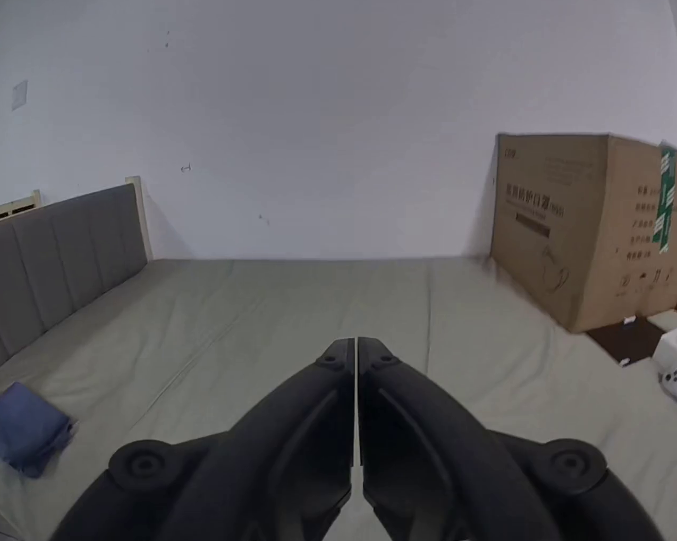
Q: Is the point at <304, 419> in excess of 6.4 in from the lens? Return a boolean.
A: false
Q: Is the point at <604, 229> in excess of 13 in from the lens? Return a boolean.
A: true
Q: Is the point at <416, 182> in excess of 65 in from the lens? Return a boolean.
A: false
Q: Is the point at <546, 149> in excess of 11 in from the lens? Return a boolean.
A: true
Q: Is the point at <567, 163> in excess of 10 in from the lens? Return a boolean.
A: true
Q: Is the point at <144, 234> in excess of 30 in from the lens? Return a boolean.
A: true
